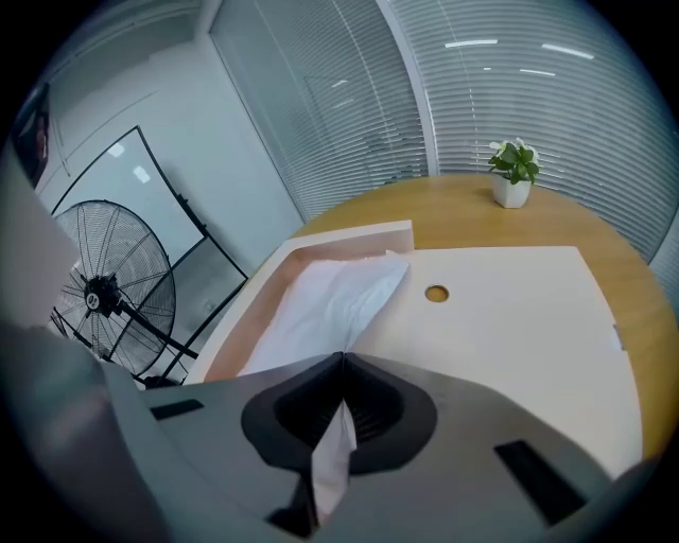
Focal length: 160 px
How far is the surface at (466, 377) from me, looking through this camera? 0.105 metres
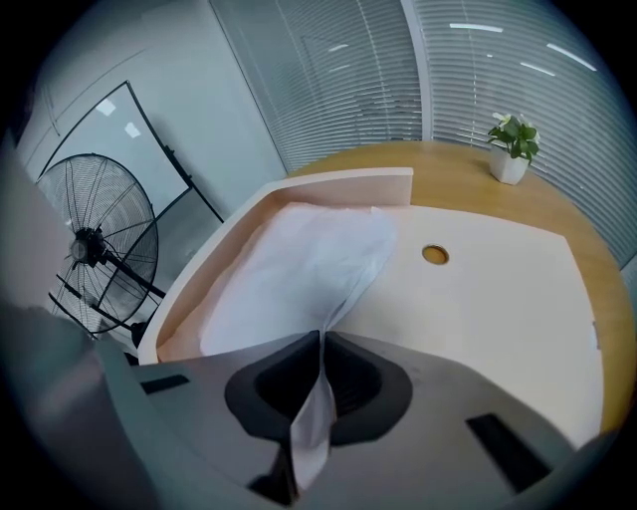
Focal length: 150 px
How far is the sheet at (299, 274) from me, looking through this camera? 0.151 metres
